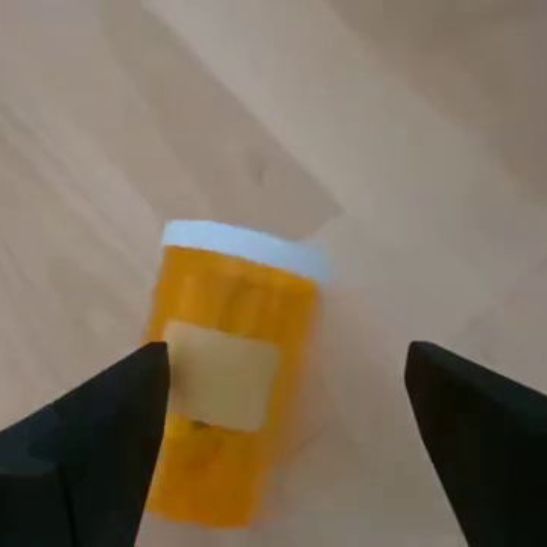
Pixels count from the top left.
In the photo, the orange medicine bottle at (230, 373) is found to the left of the gripper.
